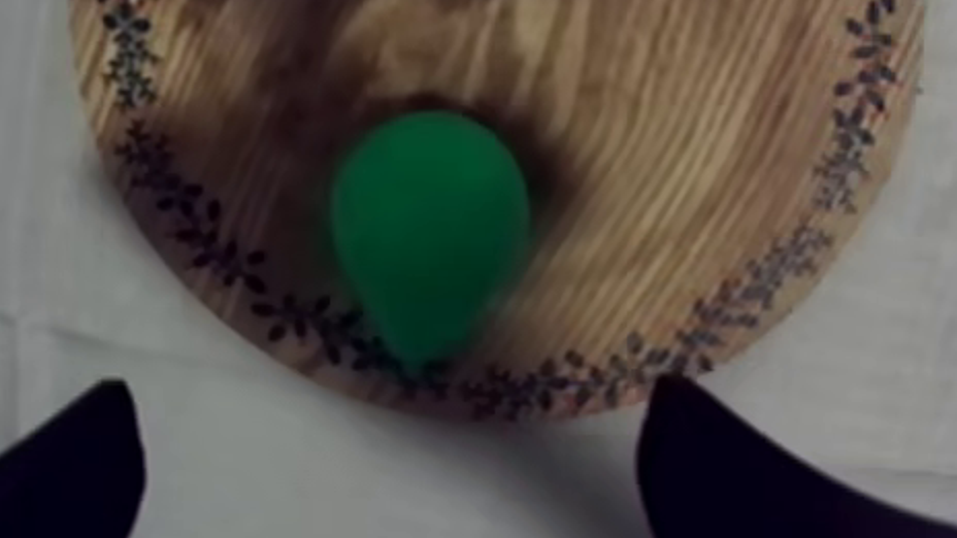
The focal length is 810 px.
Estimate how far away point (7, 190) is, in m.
0.289
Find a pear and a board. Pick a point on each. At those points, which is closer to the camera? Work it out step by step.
Pear: at (430, 229), depth ~ 23.1 cm
Board: at (658, 66), depth ~ 26.0 cm
Comparison: 23.1 < 26.0
Answer: pear
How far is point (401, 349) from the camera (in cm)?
25.5
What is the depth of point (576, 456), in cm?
29.9
